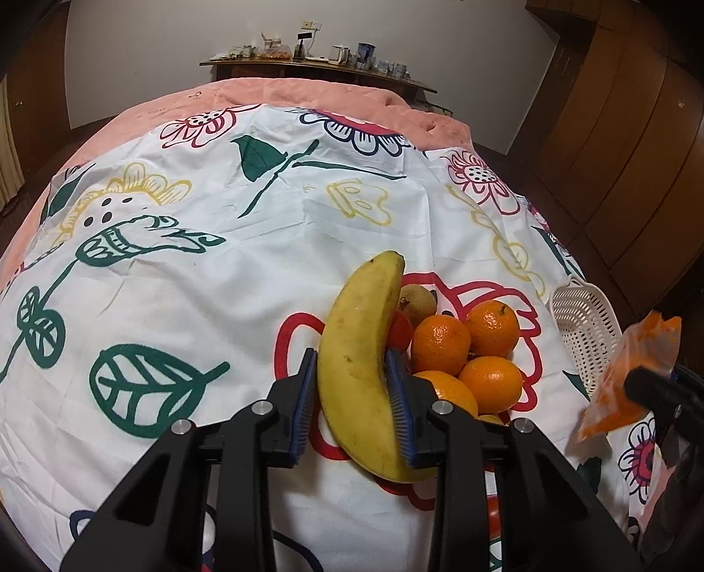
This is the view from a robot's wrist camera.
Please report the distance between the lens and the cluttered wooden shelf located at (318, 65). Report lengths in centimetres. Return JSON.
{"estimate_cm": 160.4}
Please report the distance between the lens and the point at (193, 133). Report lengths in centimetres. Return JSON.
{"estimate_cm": 37.3}
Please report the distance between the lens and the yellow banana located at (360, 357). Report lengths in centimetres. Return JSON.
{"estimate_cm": 11.6}
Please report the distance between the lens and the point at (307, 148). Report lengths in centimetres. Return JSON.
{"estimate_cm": 34.0}
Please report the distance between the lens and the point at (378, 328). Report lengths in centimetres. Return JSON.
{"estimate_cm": 12.6}
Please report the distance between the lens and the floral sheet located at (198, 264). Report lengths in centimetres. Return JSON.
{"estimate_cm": 14.0}
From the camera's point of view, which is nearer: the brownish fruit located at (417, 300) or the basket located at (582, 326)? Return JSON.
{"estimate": "brownish fruit"}
